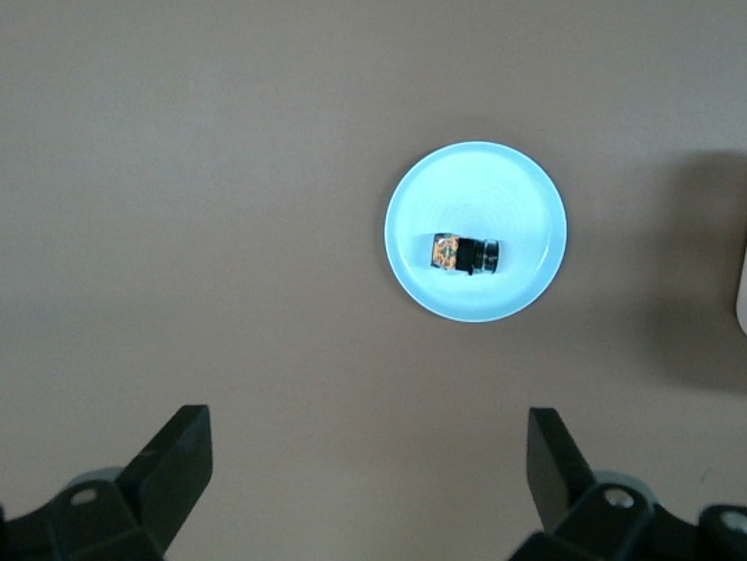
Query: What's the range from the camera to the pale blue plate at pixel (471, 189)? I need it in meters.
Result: Close to 0.563 m.
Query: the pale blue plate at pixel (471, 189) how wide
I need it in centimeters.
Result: 18.6 cm, roughly.
